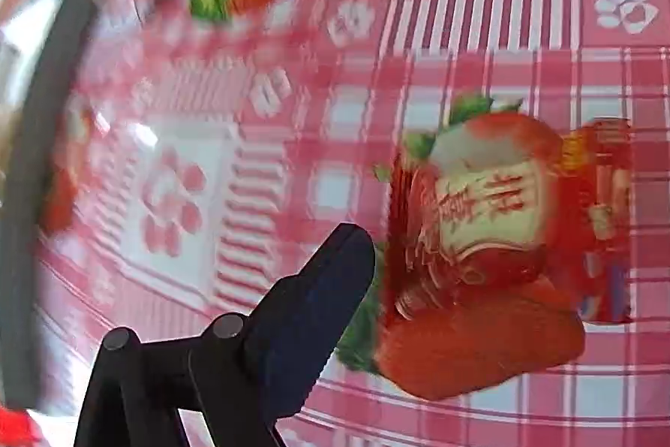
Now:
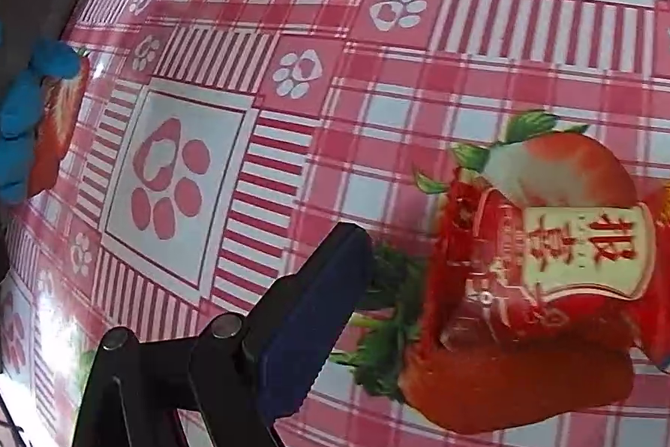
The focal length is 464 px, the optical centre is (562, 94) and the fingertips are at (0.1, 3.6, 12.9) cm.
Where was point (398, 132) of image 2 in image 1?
[356, 132]
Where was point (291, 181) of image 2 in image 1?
[272, 189]
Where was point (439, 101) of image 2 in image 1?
[390, 100]
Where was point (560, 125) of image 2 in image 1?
[497, 105]
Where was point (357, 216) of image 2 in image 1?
[328, 211]
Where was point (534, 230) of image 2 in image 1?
[444, 196]
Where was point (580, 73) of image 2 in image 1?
[512, 54]
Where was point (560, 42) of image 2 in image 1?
[493, 29]
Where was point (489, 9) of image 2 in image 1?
[429, 9]
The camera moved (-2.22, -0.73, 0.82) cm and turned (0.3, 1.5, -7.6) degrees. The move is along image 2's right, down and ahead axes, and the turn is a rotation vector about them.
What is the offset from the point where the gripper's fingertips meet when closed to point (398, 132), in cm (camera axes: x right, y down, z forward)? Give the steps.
Match in image 1: (356, 132)
Lens distortion: too large to triangulate
Depth by eye ≈ 12.4 cm
Right of the camera ≈ -4.6 cm
Down from the camera ≈ 1.1 cm
Offset = (right, down, depth) - fingertips = (-4.6, 1.1, 12.4) - (0.1, 3.6, 12.9) = (-4.7, -2.5, -0.5) cm
Would the fingertips close on that exact spot? no
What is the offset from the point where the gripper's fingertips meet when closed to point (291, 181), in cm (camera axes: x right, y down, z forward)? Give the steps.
Match in image 1: (272, 189)
Lens distortion: too large to triangulate
Depth by eye ≈ 11.7 cm
Right of the camera ≈ -7.9 cm
Down from the camera ≈ 2.5 cm
Offset = (right, down, depth) - fingertips = (-7.9, 2.5, 11.7) - (0.1, 3.6, 12.9) = (-8.0, -1.1, -1.2) cm
Would the fingertips close on that exact spot? no
